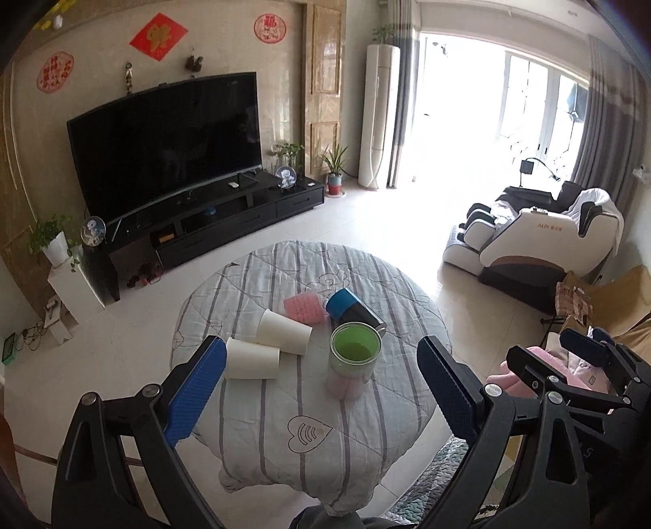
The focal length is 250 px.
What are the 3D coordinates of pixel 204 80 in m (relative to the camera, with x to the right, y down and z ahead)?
(-0.780, -1.261, 1.202)

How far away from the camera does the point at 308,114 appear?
2007 millimetres

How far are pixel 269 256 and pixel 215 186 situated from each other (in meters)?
1.470

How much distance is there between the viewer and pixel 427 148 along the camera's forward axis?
2775 millimetres

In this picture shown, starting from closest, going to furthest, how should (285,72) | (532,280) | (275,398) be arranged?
(275,398) → (532,280) → (285,72)

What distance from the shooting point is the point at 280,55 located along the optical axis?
1549 millimetres

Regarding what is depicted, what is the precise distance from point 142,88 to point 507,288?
9.622 feet

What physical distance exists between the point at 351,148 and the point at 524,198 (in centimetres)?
196.6

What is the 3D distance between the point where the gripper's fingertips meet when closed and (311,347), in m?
0.330

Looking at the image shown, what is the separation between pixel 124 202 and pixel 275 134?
1.409 metres

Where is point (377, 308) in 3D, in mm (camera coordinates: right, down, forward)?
(122, 86, 512)

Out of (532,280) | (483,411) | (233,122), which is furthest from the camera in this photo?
(233,122)

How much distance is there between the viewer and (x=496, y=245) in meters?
1.353

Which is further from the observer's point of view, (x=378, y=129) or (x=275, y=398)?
(x=378, y=129)

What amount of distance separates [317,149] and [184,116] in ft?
4.524

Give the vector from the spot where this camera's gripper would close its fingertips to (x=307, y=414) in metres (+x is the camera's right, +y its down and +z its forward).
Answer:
(-0.018, 0.192, 0.211)

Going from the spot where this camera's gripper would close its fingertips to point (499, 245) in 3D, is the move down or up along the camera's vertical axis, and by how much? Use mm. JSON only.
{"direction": "up", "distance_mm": 182}

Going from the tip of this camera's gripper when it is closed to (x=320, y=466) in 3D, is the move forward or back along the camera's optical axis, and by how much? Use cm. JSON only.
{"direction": "forward", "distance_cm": 14.8}

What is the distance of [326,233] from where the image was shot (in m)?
2.004

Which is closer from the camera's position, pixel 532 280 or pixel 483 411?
pixel 483 411

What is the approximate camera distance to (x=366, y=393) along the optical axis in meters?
0.371

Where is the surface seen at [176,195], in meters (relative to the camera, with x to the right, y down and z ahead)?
(-1.102, -0.556, 1.652)

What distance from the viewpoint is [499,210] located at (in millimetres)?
1510

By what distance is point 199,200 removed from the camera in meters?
1.607

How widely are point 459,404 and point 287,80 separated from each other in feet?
7.910

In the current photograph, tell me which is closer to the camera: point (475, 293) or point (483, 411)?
point (483, 411)

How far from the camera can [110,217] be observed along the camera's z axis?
49.40 inches
